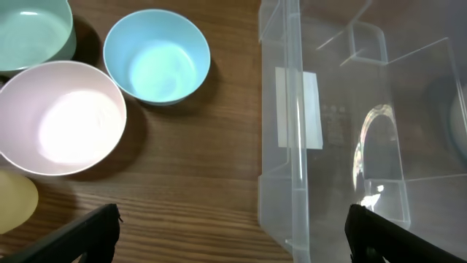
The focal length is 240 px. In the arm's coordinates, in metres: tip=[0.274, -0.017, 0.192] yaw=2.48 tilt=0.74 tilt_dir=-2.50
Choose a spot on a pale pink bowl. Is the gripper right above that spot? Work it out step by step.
Pale pink bowl: at (59, 116)
Spot straight below the gripper: (193, 200)
Gap right in the image ≈ -0.159 m
Gap up in the image ≈ 0.093 m
Image right, in the arm's axes = (cos(yaw), sin(yaw)) = (cos(2.48), sin(2.48)) = (-0.789, 0.614)
Image up, in the arm's axes = (-sin(yaw), cos(yaw)) = (-0.614, -0.789)
Move = gap right × image right + gap up × image up = -0.159 × (-0.789, 0.614) + 0.093 × (-0.614, -0.789) = (0.068, -0.171) m
Goal = tip + move = (0.274, -0.017) + (0.068, -0.171) = (0.342, -0.188) m
Length of the move = √(0.068² + (-0.171)²) = 0.184 m
Lined up (within 0.02 m)? 0.184 ≥ 0.02, so no
